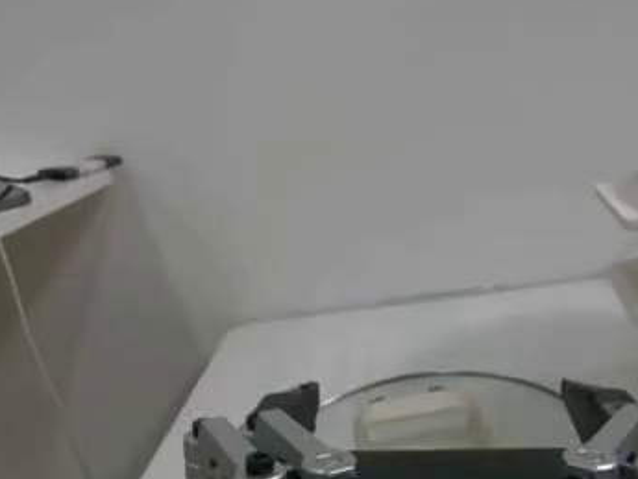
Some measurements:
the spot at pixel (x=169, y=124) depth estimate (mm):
719
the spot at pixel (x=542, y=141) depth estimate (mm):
656
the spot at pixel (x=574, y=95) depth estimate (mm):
636
